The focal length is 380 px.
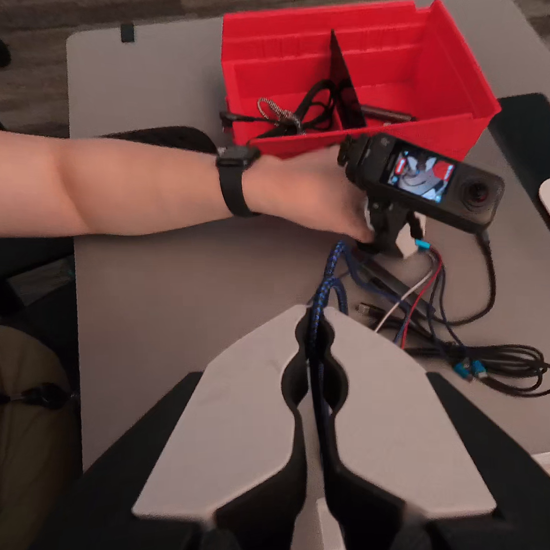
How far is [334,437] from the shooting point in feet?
0.24

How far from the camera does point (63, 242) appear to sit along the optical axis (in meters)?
0.61

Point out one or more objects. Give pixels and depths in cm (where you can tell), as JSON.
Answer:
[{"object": "red bin", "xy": [445, 87], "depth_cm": 52.0}, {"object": "blue braided cable", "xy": [330, 267]}, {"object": "hub", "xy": [382, 277], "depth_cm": 42.5}, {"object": "black cable coil", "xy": [513, 369]}]

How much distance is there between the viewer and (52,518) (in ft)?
0.21

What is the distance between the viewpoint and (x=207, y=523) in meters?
0.06

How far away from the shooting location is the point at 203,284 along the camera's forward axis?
0.45m

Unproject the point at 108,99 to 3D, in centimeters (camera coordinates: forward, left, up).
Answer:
(61.5, 22.6, 23.6)

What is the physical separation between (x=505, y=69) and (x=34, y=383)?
0.80m

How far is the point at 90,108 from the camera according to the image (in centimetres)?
60.6

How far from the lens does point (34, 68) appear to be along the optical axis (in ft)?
6.24

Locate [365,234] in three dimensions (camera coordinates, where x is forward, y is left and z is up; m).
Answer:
(0.374, -0.092, 0.036)

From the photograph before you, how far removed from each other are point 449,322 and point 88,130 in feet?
1.76

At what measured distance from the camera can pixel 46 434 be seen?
0.42 meters

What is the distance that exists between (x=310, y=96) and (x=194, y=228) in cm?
23.0
